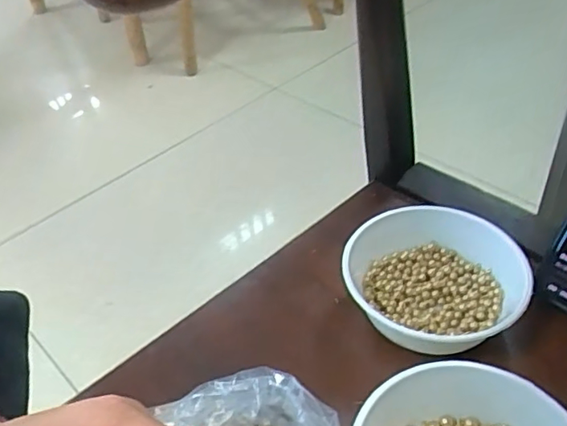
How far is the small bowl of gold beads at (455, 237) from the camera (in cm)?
37.7
